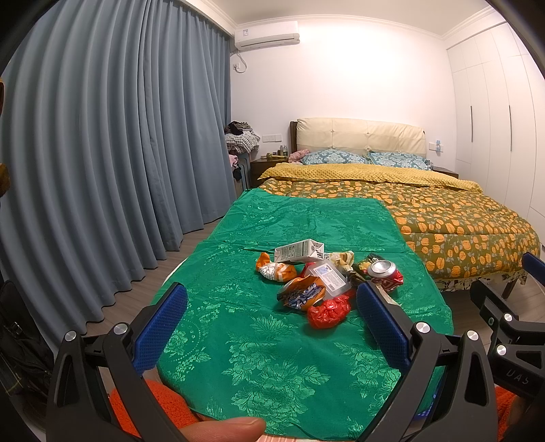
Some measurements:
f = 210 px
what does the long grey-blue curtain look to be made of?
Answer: It looks like it's made of fabric.
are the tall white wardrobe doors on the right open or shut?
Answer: They're shut.
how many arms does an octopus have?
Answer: An octopus has eight arms.
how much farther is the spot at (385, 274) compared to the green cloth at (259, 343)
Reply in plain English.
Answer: Roughly 7 cm farther from the camera.
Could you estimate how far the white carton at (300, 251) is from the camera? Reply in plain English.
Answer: About 44 cm from the camera.
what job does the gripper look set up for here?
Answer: It looks set up to pick up or sort the pile of packets and containers in front of it.
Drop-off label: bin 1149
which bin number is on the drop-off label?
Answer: The drop-off label says bin 1149.
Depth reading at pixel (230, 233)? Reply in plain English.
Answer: Somewhere near 70 cm.
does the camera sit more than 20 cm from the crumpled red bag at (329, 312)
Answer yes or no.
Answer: yes
